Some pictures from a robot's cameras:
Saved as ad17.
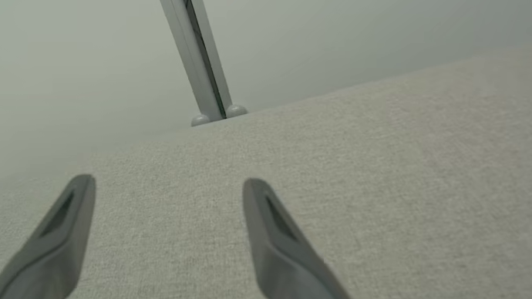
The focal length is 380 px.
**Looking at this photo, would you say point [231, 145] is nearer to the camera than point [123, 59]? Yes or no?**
yes

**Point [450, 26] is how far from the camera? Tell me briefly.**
Depth: 67.3cm.

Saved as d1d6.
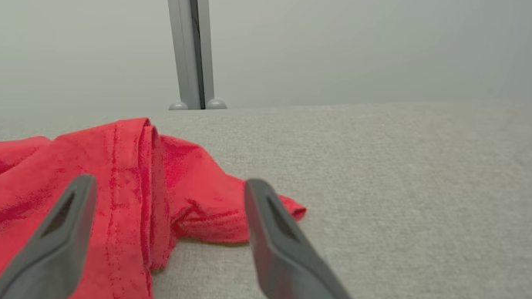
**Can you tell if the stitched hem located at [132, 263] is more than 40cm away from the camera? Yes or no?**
no

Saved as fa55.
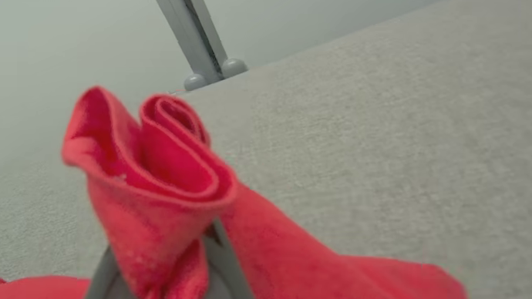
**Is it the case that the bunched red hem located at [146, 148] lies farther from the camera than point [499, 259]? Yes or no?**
no

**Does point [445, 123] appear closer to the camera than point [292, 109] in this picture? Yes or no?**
yes

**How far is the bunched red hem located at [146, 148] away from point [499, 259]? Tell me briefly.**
14.5cm or so.

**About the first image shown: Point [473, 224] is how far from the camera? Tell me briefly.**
23.5cm.

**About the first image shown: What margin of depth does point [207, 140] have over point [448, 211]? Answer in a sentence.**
It's 14.4cm deeper.

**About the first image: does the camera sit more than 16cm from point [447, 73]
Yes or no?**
yes

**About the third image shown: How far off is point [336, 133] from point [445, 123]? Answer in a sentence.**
My estimate is 5.4cm.

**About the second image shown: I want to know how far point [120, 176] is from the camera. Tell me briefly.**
Looks like 17.5cm.

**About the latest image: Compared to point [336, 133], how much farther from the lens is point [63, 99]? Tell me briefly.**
Roughly 41.5cm.

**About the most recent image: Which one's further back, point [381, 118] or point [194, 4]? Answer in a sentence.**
The farther one is point [194, 4].

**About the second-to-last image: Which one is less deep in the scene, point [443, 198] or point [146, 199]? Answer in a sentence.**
Pretty sure it's point [146, 199].

